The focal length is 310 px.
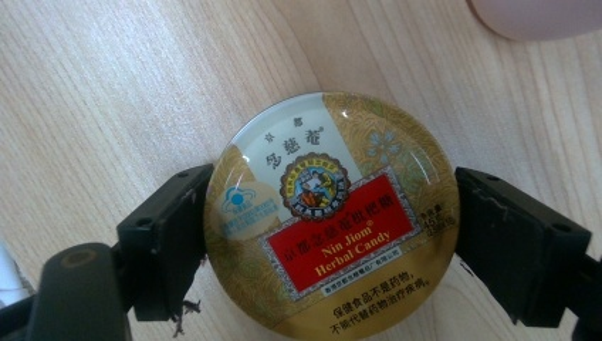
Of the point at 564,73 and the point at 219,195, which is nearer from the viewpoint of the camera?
the point at 219,195

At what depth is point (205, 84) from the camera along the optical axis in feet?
0.321

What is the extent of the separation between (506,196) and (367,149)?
0.034 m

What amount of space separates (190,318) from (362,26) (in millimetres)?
115

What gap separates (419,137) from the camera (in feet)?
0.241

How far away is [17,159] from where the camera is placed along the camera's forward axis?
0.320 feet

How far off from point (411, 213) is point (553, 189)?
7.3 centimetres

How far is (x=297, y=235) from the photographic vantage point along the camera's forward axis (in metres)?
0.074

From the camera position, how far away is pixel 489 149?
0.107m

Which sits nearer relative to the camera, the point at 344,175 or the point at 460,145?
the point at 344,175

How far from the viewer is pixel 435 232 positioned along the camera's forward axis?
76 millimetres

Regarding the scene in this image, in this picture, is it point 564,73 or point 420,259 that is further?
point 564,73

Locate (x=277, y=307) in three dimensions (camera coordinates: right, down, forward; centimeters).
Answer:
(-0.6, 3.4, 7.7)

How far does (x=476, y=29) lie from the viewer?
100mm

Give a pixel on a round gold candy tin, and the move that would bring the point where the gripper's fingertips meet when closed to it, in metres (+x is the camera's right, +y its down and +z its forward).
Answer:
(330, 213), offset (-0.002, 0.004, -0.037)

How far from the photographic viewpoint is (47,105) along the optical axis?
0.096 m

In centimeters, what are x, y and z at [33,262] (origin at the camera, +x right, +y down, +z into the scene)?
(-9.0, 3.1, 10.3)

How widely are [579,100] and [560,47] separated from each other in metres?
0.020
